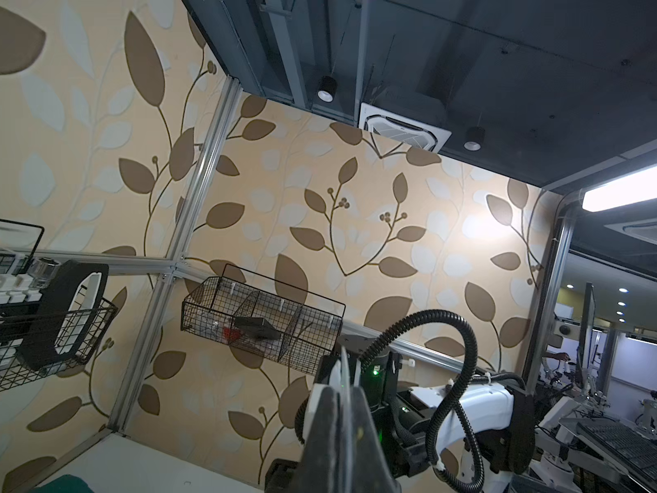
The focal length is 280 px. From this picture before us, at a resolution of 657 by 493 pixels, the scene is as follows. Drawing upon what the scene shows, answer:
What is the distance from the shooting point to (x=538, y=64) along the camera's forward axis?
251.2cm

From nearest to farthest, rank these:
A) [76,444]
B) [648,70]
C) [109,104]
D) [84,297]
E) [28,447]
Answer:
[84,297] < [109,104] < [28,447] < [76,444] < [648,70]

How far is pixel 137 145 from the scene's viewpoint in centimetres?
59.7

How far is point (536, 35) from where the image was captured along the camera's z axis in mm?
2323

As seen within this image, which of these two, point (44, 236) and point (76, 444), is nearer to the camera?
point (44, 236)

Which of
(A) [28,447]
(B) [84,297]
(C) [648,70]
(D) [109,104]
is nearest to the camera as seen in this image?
(B) [84,297]

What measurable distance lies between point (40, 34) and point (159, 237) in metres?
0.433

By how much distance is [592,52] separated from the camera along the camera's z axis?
7.366 feet

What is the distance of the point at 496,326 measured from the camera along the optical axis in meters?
0.757

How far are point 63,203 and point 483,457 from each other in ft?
2.599

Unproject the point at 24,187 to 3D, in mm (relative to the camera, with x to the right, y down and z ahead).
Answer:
(-444, -80, 426)

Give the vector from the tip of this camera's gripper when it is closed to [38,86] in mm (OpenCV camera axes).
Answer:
(-412, -261, 313)

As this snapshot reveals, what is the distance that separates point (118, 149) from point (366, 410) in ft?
2.207

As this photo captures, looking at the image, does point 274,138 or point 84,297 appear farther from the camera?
point 274,138

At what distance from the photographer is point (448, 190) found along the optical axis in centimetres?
78.9

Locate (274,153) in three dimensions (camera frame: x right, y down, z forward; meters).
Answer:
(-0.158, -0.260, 0.827)

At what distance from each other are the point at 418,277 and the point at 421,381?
10.61 inches

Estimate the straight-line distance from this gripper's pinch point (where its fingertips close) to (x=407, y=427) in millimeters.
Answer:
283

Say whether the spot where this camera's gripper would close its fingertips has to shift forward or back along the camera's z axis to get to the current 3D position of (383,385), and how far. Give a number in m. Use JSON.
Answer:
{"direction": "forward", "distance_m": 0.200}

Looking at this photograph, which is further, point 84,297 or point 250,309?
point 250,309

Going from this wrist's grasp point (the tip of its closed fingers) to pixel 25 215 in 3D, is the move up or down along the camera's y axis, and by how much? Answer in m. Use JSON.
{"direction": "up", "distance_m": 0.094}

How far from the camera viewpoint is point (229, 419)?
2.580ft

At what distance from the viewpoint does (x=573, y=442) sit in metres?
0.727

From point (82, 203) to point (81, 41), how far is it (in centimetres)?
24.5

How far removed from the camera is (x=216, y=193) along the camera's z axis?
82.8 cm

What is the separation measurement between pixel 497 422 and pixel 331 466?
449 millimetres

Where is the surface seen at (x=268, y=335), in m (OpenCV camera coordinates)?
(-0.145, 0.205, 0.688)
